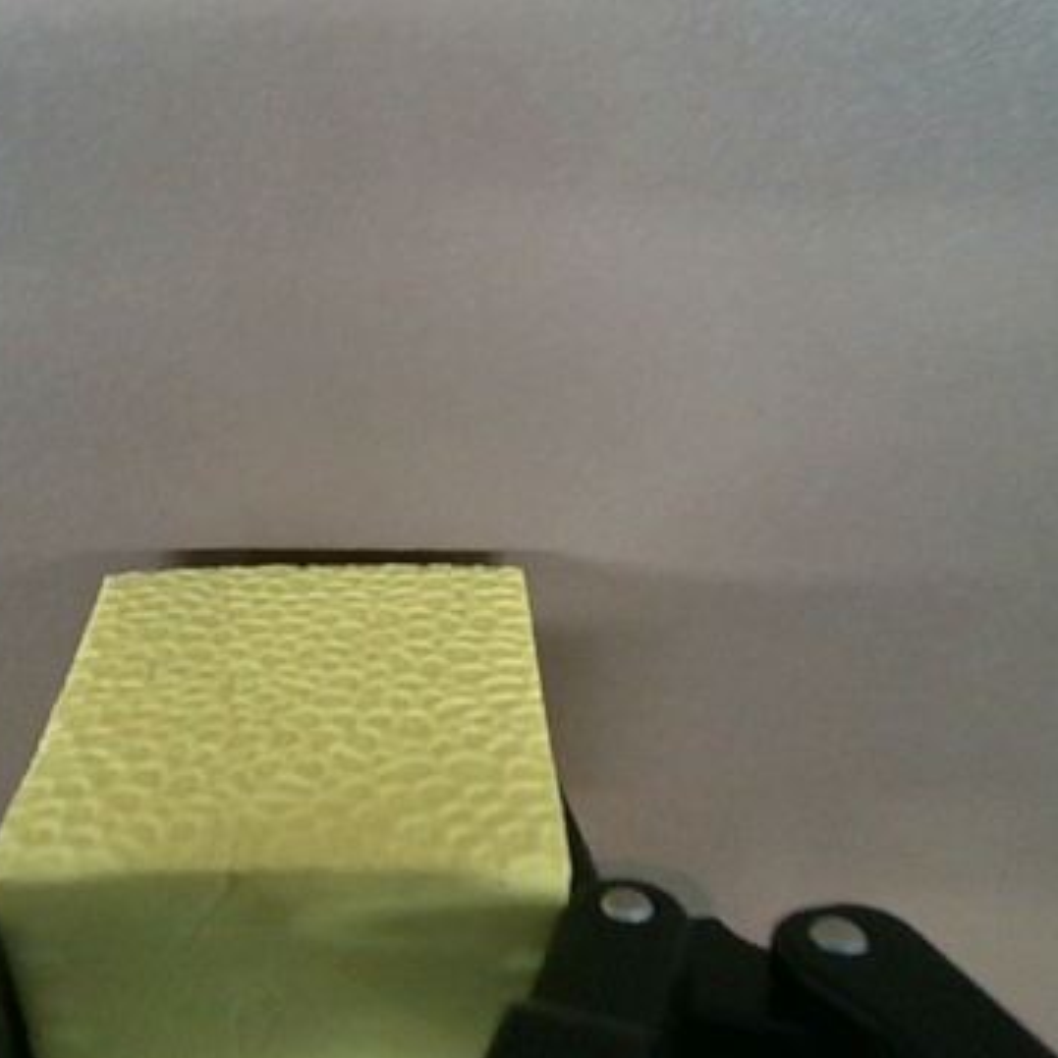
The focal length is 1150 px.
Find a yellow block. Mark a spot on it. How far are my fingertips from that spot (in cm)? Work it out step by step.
Where the fingertips would meet: pixel (312, 794), depth ~ 16.4 cm
Yellow block: pixel (278, 862), depth ~ 10.9 cm
Ahead = object depth - fingertip depth = 10.9 - 16.4 = -5.5 cm
Right of the fingertips ~ 0.0 cm
Down from the fingertips ~ -1.3 cm
Total distance = sqrt(ahead**2 + right**2 + down**2) = sqrt((-5.5)**2 + 0.0**2 + (-1.3)**2) = 5.7 cm
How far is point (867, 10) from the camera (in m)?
0.141
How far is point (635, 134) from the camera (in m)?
0.147
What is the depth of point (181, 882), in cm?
10.8
